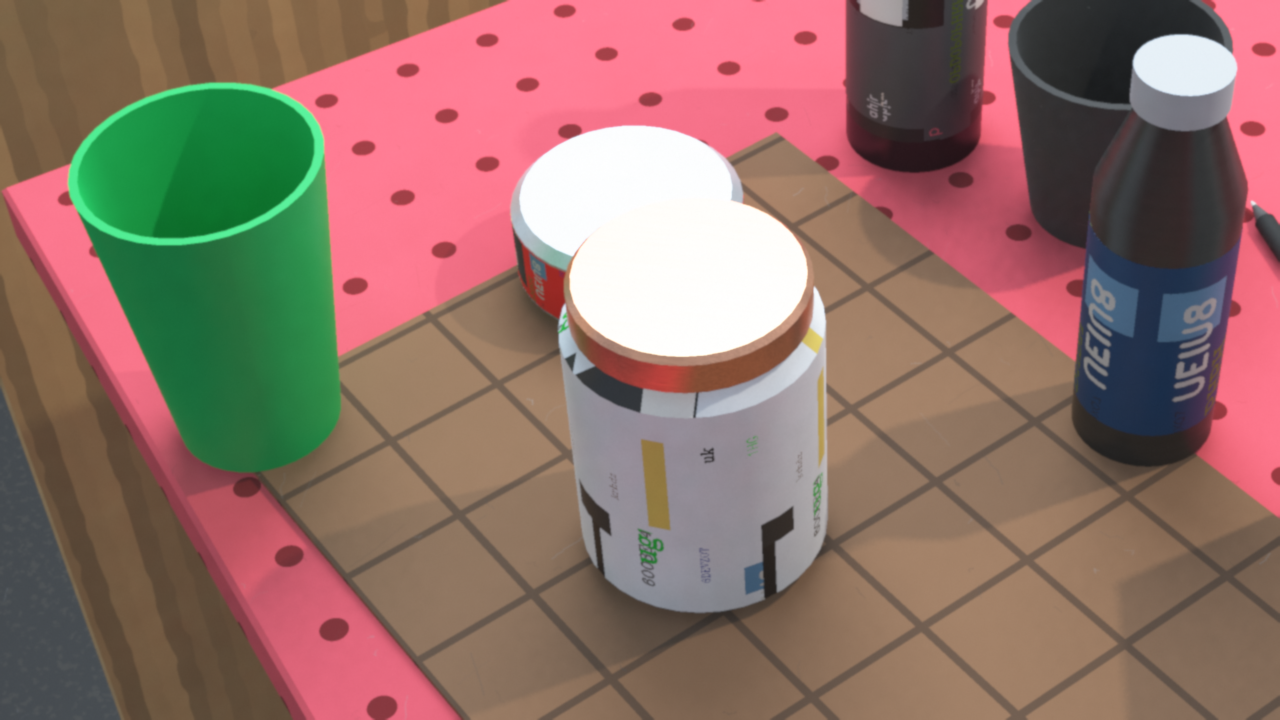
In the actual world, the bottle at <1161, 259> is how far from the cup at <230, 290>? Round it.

29 cm.

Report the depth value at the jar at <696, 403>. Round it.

66 cm.

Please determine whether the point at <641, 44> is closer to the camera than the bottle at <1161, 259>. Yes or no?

No.

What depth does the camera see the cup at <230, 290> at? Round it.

72 cm.

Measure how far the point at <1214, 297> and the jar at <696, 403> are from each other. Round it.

18 cm.

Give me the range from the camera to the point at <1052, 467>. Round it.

77 cm.

